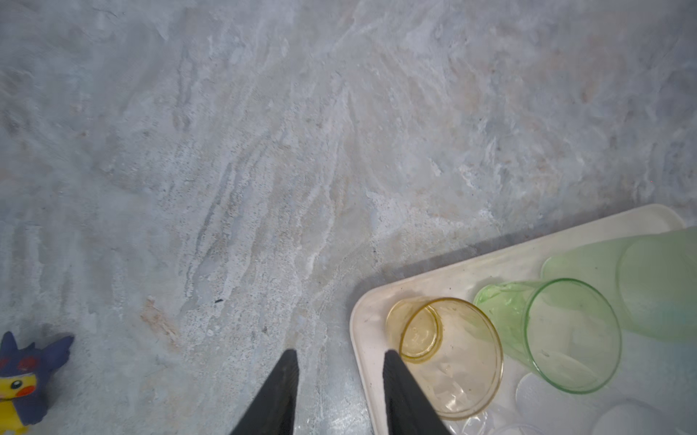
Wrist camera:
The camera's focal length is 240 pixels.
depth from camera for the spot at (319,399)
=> I'd estimate 9.1 in.
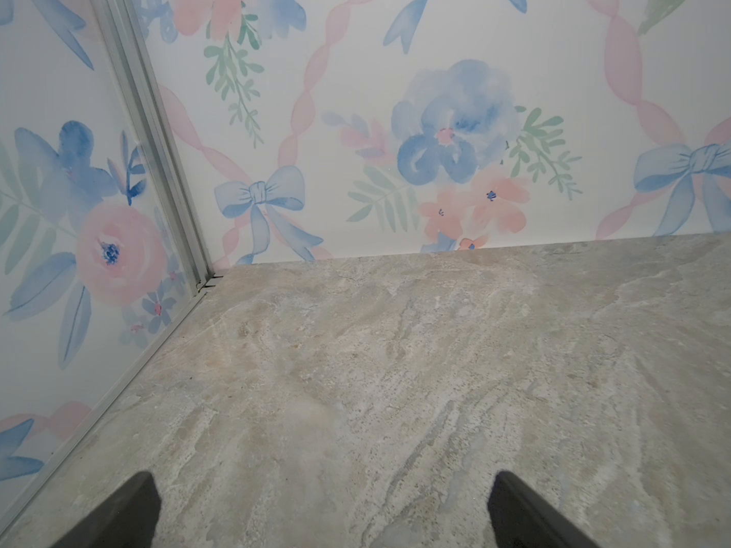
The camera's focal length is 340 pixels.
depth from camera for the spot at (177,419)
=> I'd estimate 10.6 in.
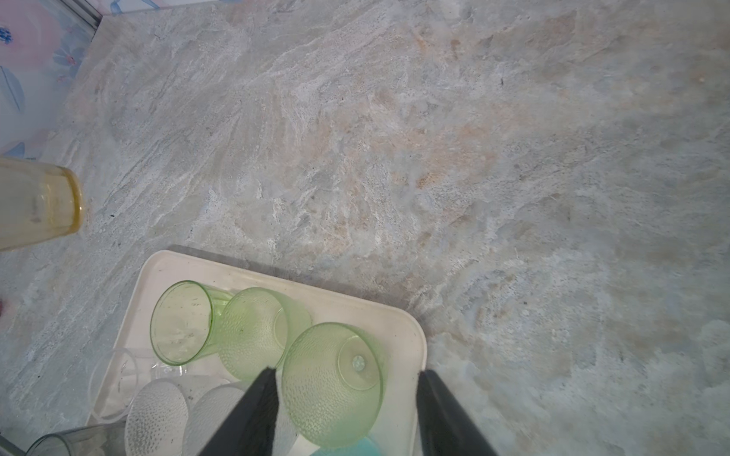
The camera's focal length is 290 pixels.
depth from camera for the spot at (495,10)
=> I'd estimate 14.8 in.
